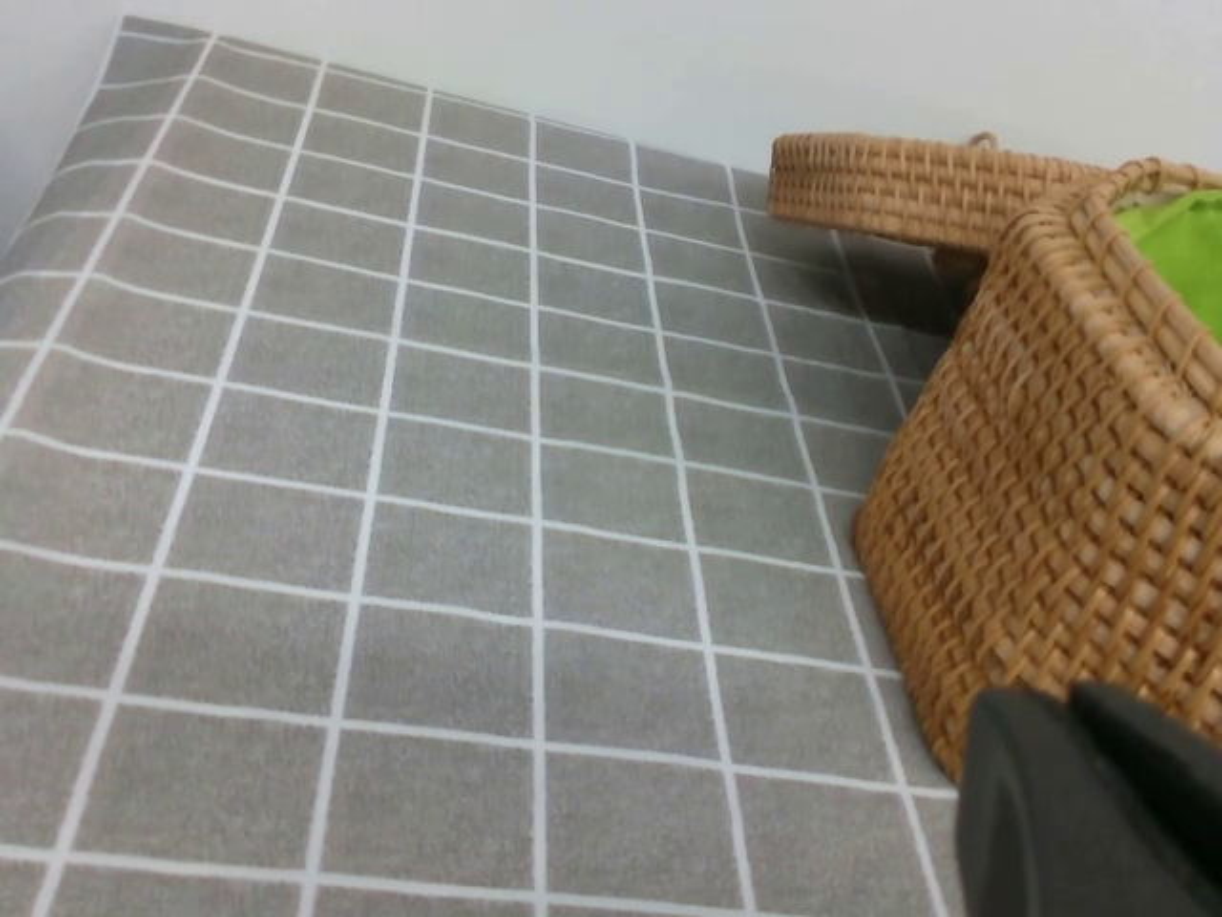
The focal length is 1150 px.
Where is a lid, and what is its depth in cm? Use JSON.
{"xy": [917, 182], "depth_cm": 53.2}
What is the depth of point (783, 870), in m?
0.346
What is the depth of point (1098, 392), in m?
0.345
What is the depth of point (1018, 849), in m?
0.090
